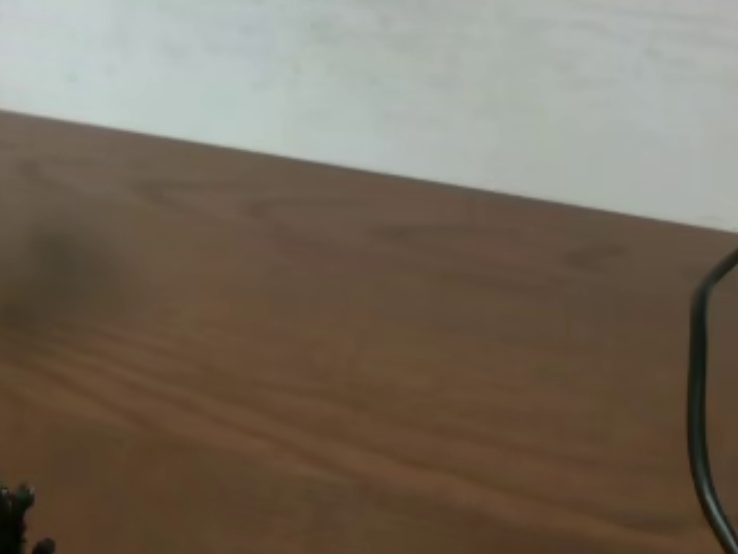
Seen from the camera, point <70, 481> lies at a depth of 32.9 cm.
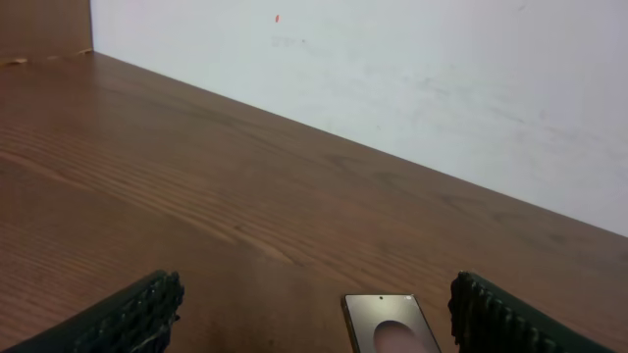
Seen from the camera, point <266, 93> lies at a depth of 60.6 cm.
